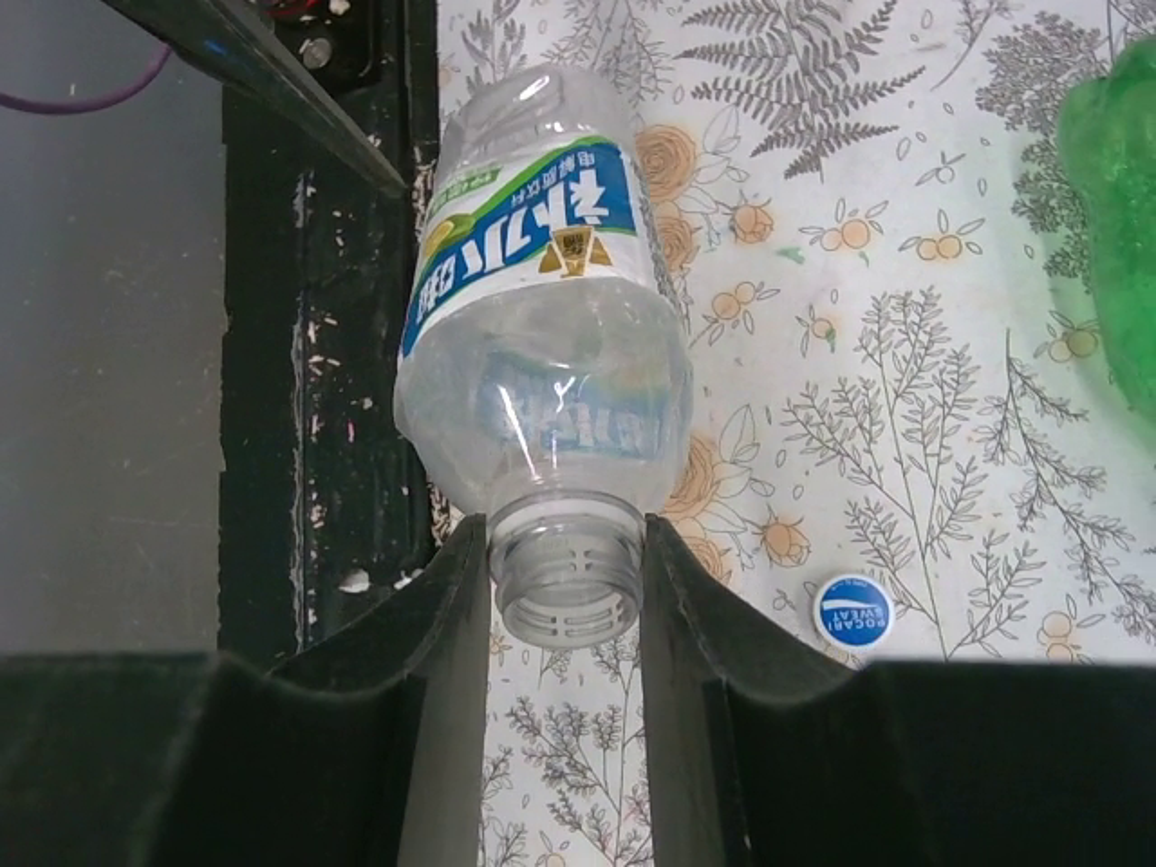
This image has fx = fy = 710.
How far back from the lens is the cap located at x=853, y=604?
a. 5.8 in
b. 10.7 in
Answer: b
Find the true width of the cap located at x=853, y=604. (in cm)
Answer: 2.9 cm
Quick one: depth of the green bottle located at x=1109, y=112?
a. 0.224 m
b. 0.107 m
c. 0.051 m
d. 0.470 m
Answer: a
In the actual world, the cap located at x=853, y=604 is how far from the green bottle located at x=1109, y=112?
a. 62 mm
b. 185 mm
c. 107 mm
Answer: b
